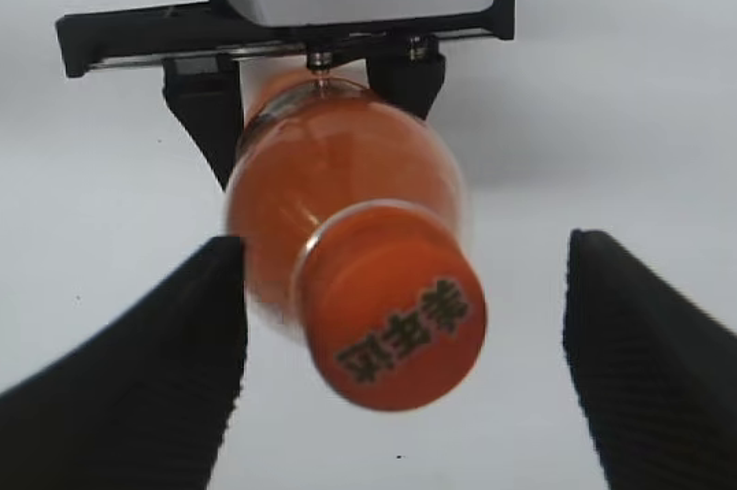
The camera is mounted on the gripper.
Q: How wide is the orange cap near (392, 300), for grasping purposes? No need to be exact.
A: Something like 0.03 m.
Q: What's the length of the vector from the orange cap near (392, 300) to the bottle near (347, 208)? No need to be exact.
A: Just about 0.02 m.
